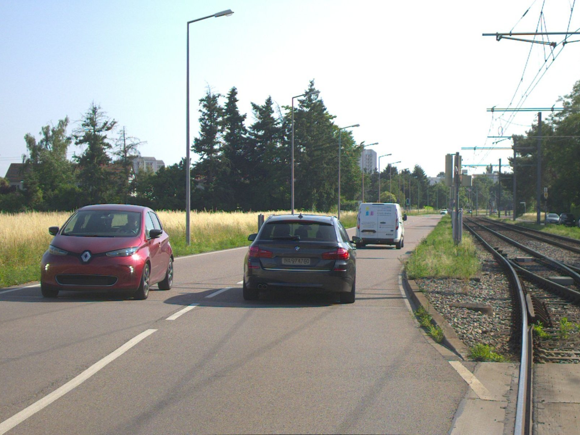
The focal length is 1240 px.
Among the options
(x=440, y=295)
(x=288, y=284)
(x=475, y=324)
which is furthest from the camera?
(x=440, y=295)

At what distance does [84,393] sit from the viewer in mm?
9881

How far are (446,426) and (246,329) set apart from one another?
7286 mm

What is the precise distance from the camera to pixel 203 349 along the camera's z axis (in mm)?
13145

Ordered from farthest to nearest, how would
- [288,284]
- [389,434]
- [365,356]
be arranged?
[288,284] > [365,356] > [389,434]

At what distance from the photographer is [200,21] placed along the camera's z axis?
4526cm

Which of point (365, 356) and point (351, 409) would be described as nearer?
point (351, 409)

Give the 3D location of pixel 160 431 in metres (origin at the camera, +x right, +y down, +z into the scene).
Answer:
(-0.86, 1.41, 8.26)

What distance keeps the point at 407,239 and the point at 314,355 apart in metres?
39.9

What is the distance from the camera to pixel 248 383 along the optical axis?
10592 mm

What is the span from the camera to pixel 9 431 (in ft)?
26.7

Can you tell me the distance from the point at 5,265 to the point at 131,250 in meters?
7.09

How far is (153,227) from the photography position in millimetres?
22561

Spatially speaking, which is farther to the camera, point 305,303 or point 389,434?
point 305,303

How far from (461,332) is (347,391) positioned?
19.7ft

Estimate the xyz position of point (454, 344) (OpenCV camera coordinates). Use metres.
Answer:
(1.89, 1.45, 14.21)

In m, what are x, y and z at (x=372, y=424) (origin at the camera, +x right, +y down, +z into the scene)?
(0.57, 1.43, 8.61)

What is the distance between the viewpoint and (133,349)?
42.6ft

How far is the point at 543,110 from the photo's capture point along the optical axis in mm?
73193

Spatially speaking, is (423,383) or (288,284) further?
(288,284)

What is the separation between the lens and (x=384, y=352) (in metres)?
13.3

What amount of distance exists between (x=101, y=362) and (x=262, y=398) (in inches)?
111

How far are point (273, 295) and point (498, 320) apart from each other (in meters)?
3.75
